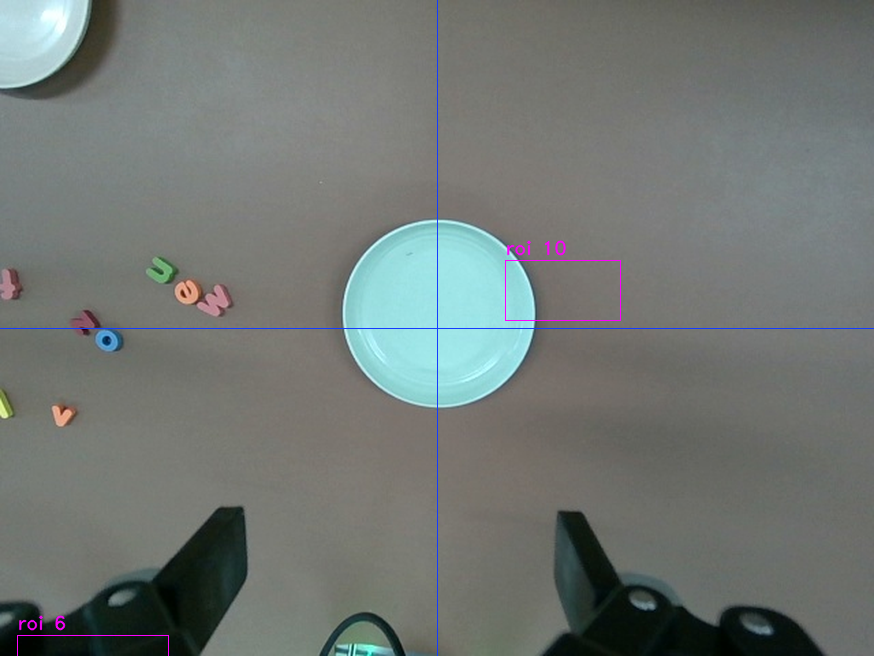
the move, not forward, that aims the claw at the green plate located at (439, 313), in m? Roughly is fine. 0.01 to the right; 0.03 up
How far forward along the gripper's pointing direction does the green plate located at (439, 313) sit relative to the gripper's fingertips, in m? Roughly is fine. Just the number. 0.41
